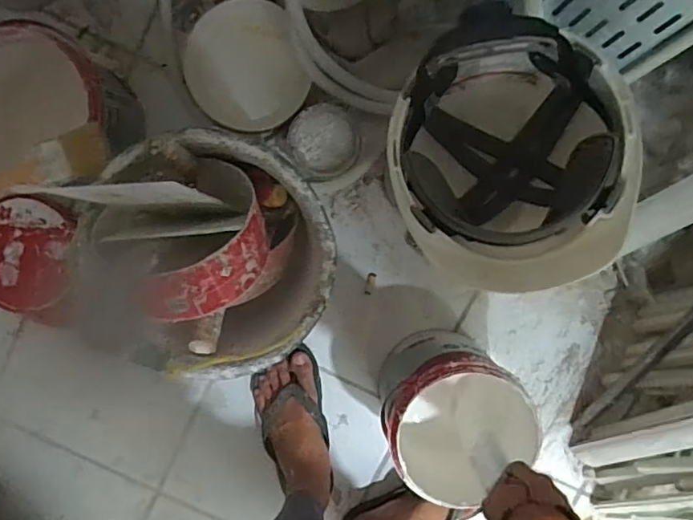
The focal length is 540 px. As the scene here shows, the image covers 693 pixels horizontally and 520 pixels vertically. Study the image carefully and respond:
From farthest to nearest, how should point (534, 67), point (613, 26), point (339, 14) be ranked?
point (339, 14)
point (613, 26)
point (534, 67)

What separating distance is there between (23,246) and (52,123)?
208mm

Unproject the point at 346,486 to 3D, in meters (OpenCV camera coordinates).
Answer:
(-0.002, 0.361, 0.861)

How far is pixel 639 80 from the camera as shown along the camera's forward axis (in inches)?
29.06

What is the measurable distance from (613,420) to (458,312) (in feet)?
0.99

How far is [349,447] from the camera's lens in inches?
33.39

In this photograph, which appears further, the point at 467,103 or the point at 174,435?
the point at 174,435

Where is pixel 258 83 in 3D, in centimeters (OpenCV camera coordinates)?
(-13.1, -26.2, 79.4)

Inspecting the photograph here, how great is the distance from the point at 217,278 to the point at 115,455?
1.608 feet

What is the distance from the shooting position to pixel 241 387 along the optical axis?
2.733ft

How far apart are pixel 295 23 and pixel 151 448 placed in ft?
2.19

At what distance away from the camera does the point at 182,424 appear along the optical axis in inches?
33.15

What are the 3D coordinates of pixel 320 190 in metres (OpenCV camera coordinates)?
(-0.040, -0.103, 0.802)

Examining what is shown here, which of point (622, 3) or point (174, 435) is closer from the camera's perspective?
point (622, 3)

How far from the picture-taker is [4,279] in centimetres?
78.2

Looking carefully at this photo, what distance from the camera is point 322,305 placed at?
1.933 feet

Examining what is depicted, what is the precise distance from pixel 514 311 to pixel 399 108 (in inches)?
16.71

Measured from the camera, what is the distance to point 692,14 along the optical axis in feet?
1.96

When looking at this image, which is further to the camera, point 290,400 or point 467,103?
point 290,400

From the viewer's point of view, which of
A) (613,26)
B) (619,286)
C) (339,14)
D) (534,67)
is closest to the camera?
(534,67)

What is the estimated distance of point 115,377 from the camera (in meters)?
0.83

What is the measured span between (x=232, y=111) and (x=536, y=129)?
436 millimetres

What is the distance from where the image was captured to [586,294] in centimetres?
82.8
